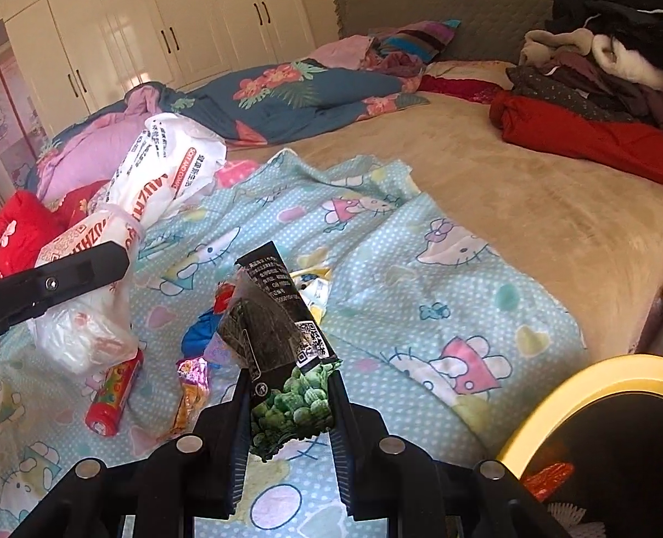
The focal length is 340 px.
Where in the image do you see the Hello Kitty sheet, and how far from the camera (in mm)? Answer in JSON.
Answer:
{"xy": [403, 294], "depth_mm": 292}

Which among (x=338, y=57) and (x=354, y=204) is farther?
(x=338, y=57)

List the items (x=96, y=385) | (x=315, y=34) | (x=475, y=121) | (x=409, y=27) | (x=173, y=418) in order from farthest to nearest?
(x=315, y=34) → (x=409, y=27) → (x=475, y=121) → (x=96, y=385) → (x=173, y=418)

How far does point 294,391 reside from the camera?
0.096 meters

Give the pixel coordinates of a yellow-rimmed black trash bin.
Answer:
[622,377]

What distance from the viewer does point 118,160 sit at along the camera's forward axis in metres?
0.986

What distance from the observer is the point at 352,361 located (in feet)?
0.836

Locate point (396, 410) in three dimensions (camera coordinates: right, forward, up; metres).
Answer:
(0.047, 0.214, -0.096)

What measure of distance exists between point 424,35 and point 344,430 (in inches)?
65.08

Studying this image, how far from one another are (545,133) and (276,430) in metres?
0.703

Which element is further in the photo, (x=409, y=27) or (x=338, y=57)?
(x=409, y=27)

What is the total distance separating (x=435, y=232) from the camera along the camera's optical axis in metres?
0.352

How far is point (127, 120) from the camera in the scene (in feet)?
3.367

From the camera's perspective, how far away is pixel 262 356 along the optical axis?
4.05 inches

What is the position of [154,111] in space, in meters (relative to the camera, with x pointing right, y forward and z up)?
(-0.637, 1.037, 0.610)

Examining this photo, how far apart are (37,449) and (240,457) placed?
33.2 cm

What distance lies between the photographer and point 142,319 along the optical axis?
328 millimetres

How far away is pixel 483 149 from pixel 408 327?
496 millimetres

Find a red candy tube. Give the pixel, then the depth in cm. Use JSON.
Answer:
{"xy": [116, 394], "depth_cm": 23.1}

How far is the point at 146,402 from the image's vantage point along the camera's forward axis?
0.249 metres
